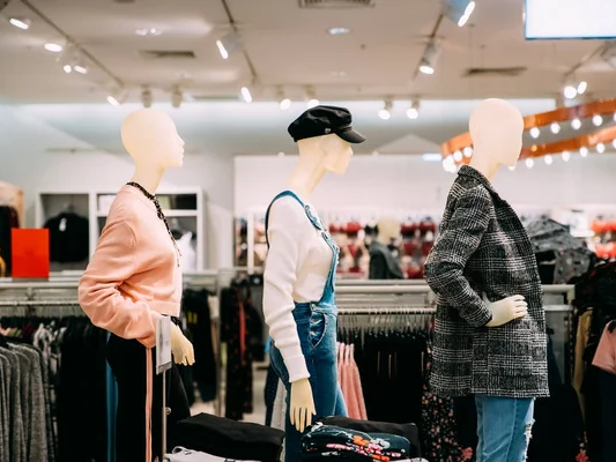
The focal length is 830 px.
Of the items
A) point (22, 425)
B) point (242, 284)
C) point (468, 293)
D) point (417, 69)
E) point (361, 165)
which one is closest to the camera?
point (468, 293)

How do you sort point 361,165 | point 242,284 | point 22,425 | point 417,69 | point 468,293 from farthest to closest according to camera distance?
point 361,165 > point 417,69 > point 242,284 > point 22,425 > point 468,293

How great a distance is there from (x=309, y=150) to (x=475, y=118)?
0.53m

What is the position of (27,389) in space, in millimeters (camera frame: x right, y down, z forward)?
(-1124, 636, 3348)

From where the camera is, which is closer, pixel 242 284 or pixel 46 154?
pixel 242 284

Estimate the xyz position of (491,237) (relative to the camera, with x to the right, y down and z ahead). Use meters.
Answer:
(0.53, 0.02, 2.41)

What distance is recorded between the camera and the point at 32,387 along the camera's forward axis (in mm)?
3383

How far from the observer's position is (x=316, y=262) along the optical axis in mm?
2406

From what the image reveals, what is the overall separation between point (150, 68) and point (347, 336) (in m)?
5.73

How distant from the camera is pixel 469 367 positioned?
243 cm

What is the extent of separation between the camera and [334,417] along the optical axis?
2224 mm

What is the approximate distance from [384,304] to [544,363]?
1.81 meters

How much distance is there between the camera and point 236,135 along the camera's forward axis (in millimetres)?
11245

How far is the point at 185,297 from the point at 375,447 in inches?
147

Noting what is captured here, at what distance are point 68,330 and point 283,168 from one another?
7061 mm

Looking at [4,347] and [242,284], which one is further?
[242,284]

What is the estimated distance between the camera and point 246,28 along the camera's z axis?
7202 mm

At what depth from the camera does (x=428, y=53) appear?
741 cm

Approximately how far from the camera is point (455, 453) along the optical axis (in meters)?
3.42

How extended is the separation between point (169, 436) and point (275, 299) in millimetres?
579

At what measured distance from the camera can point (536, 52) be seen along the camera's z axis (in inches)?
314

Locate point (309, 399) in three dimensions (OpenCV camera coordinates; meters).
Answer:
(0.00, 0.46, 2.27)

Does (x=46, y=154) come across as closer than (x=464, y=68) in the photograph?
No
